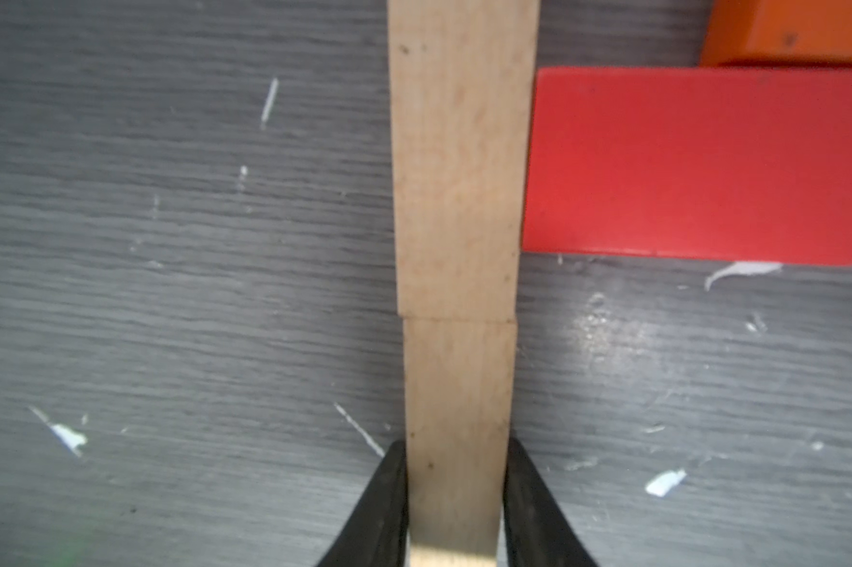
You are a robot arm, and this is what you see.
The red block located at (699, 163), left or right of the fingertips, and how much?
Around 4.3 centimeters to the right.
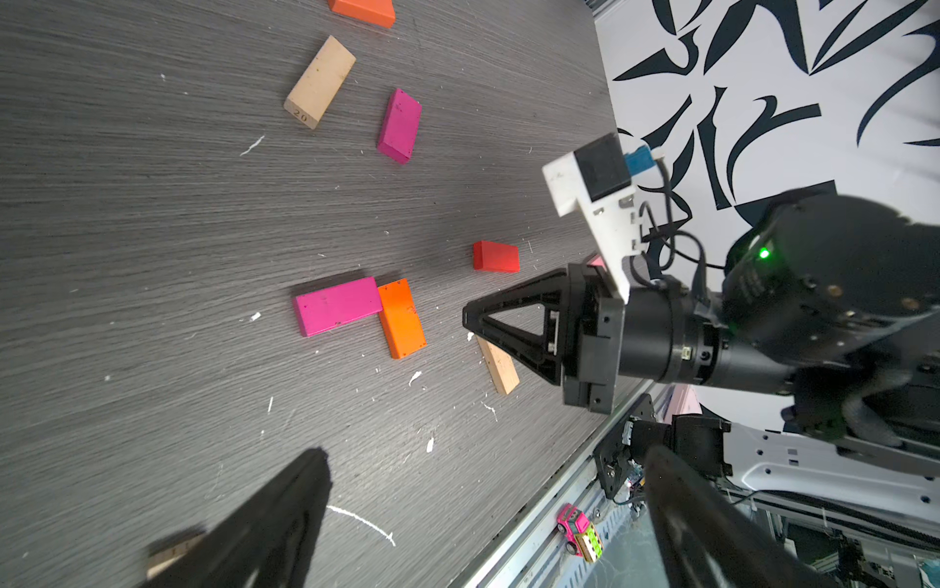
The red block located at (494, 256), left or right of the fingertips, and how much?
Around 1.8 centimeters to the right.
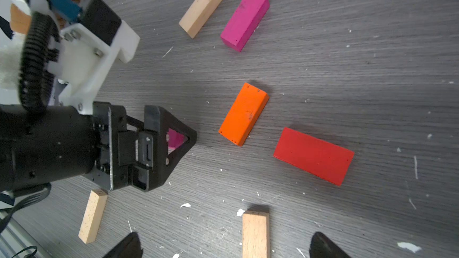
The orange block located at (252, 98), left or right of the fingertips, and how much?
Around 2.4 centimeters to the right.
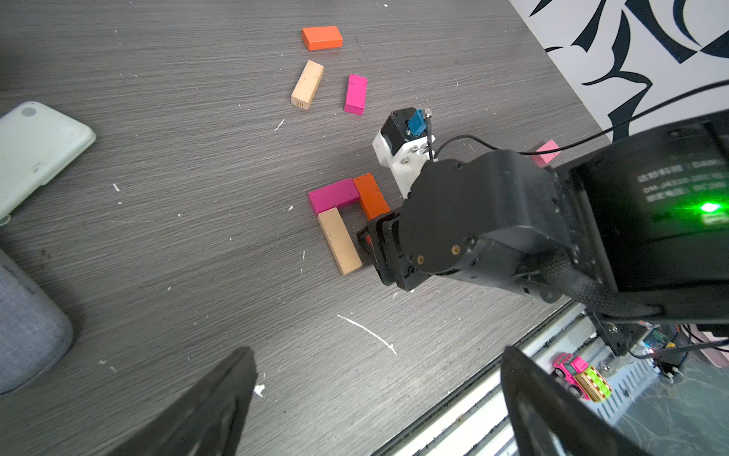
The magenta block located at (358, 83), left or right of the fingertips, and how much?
Around 2.0 centimeters to the left.
